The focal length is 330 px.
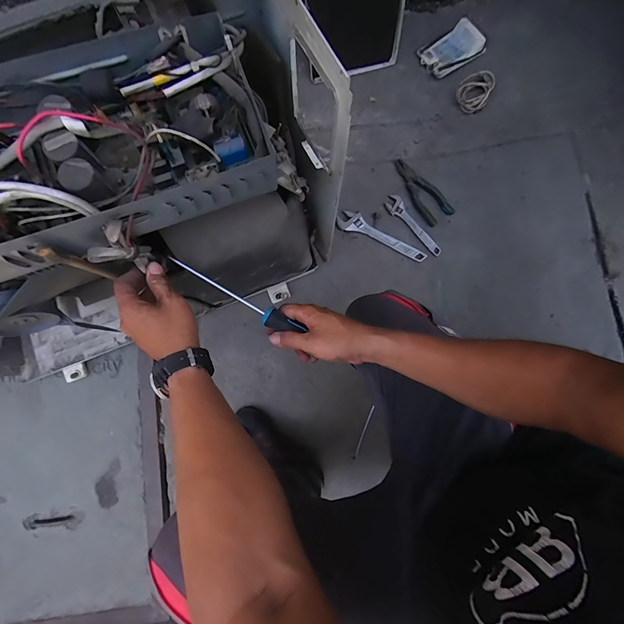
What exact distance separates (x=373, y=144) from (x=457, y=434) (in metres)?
0.762

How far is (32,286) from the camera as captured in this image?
50.4 centimetres

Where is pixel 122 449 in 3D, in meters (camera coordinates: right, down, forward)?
(-0.463, 0.336, 0.807)

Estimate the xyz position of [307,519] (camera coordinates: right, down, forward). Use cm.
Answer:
(-0.6, 26.0, 41.3)

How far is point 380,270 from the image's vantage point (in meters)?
0.849

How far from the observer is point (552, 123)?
2.724ft

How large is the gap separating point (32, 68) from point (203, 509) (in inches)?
18.48

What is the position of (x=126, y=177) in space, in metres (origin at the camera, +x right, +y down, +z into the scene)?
(-0.214, -0.154, 0.379)

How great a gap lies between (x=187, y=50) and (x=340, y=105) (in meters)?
0.182

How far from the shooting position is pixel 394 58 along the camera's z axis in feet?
3.032

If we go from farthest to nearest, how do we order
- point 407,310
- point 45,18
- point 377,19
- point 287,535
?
point 377,19
point 407,310
point 45,18
point 287,535

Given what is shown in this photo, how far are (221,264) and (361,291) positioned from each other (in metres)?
0.417

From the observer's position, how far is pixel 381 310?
62.0cm

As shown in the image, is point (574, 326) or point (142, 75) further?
point (574, 326)

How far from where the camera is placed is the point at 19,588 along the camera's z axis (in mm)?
759

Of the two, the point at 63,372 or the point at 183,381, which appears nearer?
the point at 183,381

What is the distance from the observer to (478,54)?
34.78 inches

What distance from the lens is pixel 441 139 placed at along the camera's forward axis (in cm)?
88.6

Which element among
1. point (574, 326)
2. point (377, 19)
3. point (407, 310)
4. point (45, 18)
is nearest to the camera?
point (45, 18)

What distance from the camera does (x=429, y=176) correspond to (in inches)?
33.85

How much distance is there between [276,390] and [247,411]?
83mm

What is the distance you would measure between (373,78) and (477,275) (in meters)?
0.614

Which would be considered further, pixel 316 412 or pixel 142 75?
pixel 316 412
